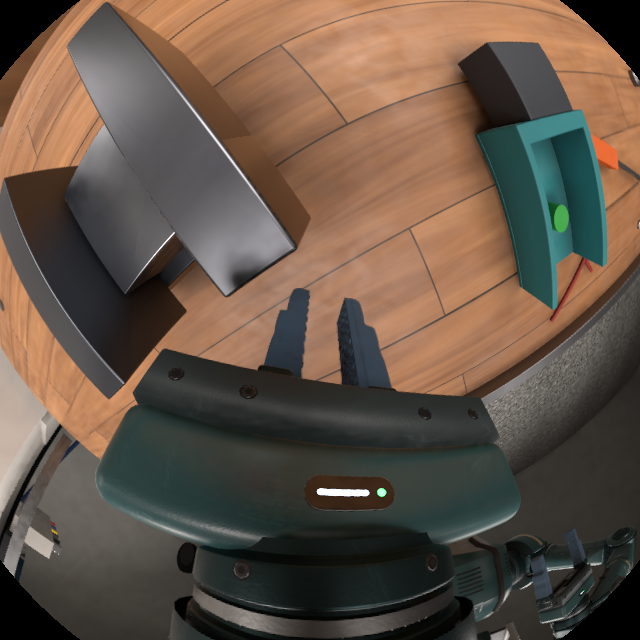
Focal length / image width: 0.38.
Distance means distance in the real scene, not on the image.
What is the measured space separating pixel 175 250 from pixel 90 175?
0.312 ft

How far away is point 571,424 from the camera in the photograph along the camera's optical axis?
7.448 ft

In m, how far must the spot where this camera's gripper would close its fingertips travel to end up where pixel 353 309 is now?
0.024

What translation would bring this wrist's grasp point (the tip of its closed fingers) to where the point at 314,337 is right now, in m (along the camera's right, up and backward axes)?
(-0.009, -0.029, -0.134)

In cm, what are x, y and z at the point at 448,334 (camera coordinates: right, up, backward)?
(16.8, -1.9, -28.4)

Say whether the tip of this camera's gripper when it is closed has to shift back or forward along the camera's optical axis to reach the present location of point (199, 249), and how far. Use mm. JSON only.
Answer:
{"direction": "back", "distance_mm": 76}

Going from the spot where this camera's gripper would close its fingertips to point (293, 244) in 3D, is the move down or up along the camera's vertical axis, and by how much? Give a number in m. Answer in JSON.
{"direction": "up", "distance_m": 0.017}

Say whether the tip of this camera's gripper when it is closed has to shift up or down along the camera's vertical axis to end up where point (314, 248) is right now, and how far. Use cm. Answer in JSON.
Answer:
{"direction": "up", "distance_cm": 6.3}

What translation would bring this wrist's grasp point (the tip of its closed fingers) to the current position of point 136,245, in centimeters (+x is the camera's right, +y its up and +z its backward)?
(-12.1, 4.0, 3.3)

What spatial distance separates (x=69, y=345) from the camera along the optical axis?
10.3 cm

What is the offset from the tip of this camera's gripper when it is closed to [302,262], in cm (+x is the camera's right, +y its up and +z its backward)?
(-2.0, 5.1, -8.9)

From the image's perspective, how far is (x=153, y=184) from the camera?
0.063 metres

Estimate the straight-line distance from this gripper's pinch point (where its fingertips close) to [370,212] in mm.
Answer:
124

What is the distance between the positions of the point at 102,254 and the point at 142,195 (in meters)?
0.060

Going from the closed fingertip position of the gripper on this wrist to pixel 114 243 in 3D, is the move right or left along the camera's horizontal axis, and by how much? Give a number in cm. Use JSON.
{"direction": "left", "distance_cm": 14.4}

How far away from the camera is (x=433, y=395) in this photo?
7.0 cm

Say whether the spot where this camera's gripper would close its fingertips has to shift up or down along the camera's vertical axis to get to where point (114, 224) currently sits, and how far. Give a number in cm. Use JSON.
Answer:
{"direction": "up", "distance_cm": 5.6}

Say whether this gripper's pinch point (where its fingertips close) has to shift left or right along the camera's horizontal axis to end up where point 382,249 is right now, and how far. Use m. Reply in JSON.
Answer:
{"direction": "right", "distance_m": 0.061}

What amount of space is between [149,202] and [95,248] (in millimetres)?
67

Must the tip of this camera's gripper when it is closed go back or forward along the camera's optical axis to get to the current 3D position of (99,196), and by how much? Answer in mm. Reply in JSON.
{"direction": "back", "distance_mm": 53}
